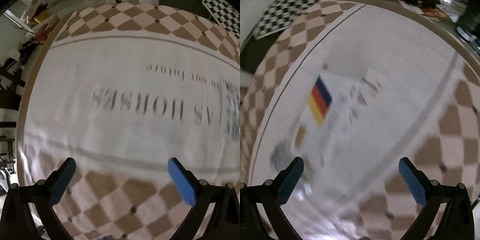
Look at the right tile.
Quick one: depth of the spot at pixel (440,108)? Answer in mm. It's about 164 millimeters away.
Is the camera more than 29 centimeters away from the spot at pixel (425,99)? No.
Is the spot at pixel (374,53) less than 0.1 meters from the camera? No.
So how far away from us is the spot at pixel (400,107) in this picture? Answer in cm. Approximately 17.6 centimeters.
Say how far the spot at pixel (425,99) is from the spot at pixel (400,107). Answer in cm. 4.9 centimeters
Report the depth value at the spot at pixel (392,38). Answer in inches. Roughly 7.2 inches from the viewpoint.
